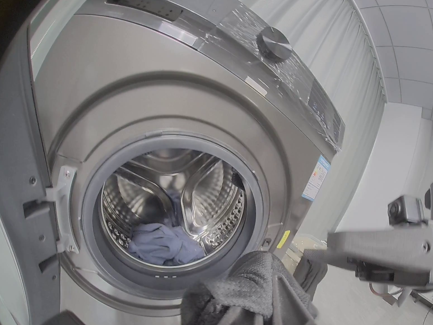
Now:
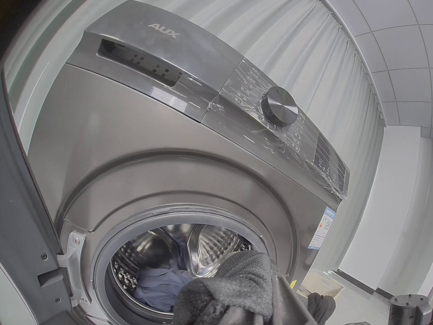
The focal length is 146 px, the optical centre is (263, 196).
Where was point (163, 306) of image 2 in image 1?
[157, 259]
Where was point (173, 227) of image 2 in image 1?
[167, 183]
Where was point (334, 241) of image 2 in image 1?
[328, 211]
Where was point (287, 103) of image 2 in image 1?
[281, 41]
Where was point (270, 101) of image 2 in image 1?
[264, 38]
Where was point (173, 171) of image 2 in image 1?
[168, 95]
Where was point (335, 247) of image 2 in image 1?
[328, 216]
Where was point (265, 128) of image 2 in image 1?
[259, 60]
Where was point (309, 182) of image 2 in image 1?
[303, 124]
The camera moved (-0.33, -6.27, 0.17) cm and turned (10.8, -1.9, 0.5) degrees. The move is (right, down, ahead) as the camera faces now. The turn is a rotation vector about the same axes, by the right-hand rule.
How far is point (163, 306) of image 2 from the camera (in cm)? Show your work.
In image 1: (157, 259)
Lens distortion: too large to triangulate
Depth by eye ≈ 25.9 cm
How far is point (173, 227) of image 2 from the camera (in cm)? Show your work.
In image 1: (167, 183)
Lens distortion: too large to triangulate
Depth by eye ≈ 41.8 cm
